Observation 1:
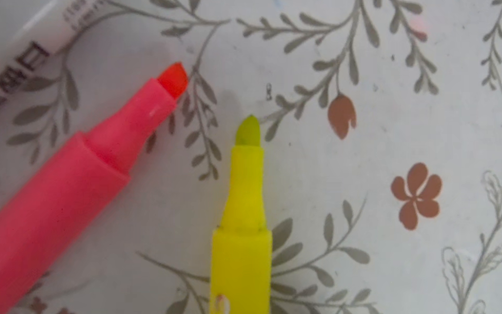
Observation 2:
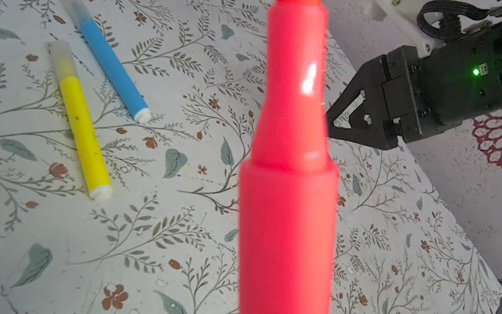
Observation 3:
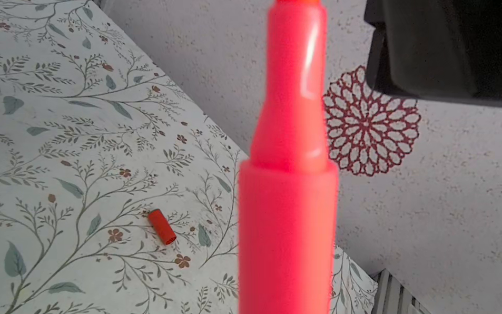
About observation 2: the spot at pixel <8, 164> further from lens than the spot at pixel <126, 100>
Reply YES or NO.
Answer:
NO
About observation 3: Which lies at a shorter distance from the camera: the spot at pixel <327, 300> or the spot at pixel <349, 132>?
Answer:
It looks like the spot at pixel <327, 300> is nearer.
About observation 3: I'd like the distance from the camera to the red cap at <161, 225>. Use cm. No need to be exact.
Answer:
The camera is 41 cm from the red cap at <161, 225>.
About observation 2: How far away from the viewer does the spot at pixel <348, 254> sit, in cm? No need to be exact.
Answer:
It's roughly 38 cm from the lens.
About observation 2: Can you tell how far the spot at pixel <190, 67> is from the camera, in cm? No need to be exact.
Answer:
40 cm or so.
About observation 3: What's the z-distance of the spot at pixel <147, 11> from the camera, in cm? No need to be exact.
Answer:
About 72 cm.
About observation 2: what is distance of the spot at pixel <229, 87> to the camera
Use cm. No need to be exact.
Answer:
It's roughly 42 cm from the lens.
